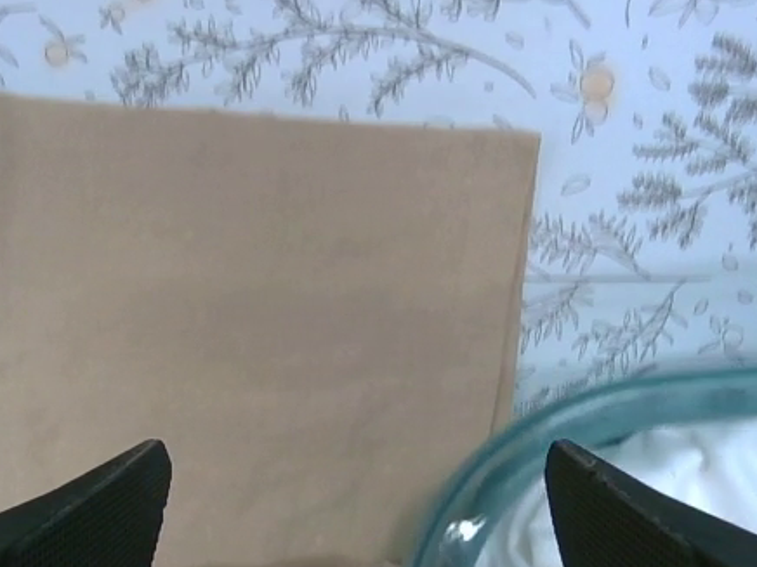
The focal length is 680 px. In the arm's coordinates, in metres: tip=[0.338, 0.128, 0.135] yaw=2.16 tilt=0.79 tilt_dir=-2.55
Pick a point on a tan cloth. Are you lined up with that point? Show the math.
Tan cloth: at (51, 286)
Where the gripper would land, going straight down: (361, 391)
Error right in the image ≈ -0.121 m
Error up in the image ≈ 0.041 m
Image right, in the arm's axes = (cos(yaw), sin(yaw)) = (cos(2.16), sin(2.16)) = (-0.556, 0.831)
Image up, in the arm's axes = (-sin(yaw), cos(yaw)) = (-0.831, -0.556)
Move = error right × image right + error up × image up = -0.121 × (-0.556, 0.831) + 0.041 × (-0.831, -0.556) = (0.033, -0.123) m
New position = tip + move = (0.338, 0.128) + (0.033, -0.123) = (0.371, 0.005) m
Length of the move = √(0.033² + (-0.123)²) = 0.127 m
Lined up (within 0.02 m)? 0.127 ≥ 0.02, so no
